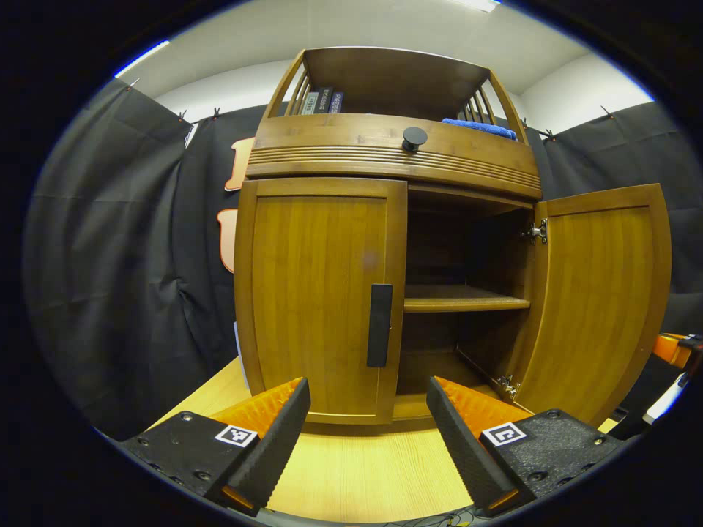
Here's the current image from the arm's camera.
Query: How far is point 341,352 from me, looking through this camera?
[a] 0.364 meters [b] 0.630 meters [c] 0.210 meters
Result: a
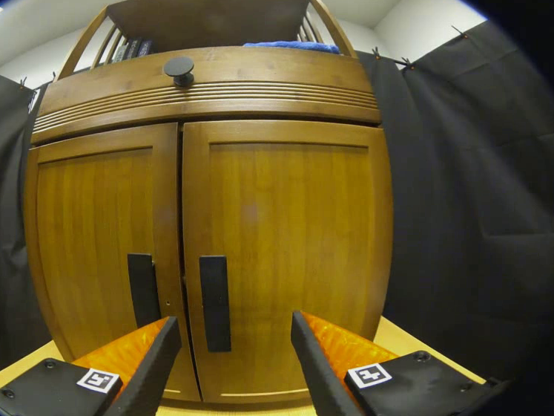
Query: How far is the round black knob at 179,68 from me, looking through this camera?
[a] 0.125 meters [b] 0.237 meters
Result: b
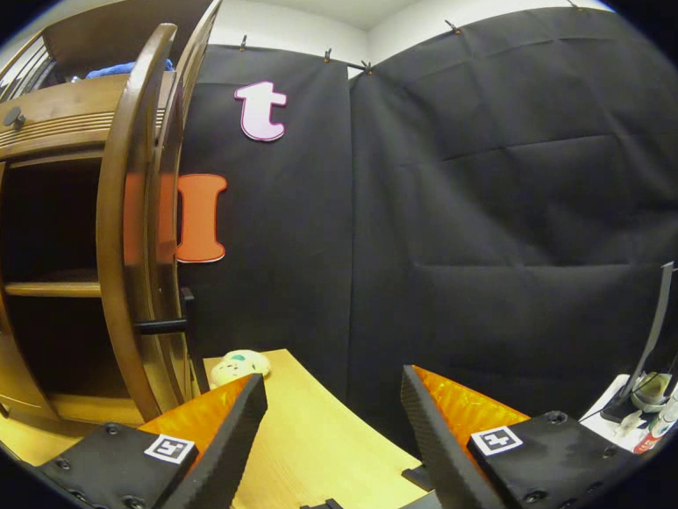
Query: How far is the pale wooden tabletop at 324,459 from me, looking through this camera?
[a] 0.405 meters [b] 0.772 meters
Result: a
